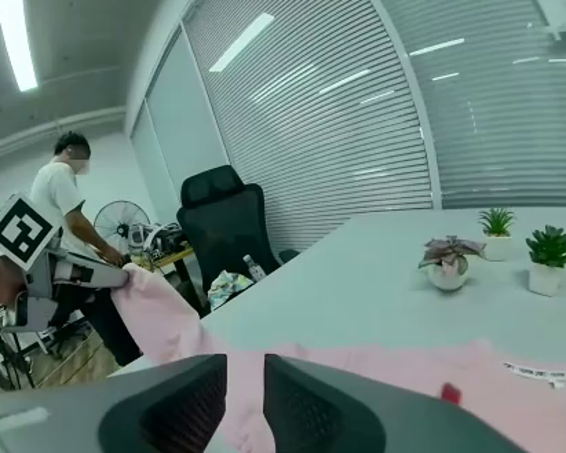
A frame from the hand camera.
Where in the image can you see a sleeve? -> (160, 310)
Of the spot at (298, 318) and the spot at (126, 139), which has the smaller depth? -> spot at (298, 318)
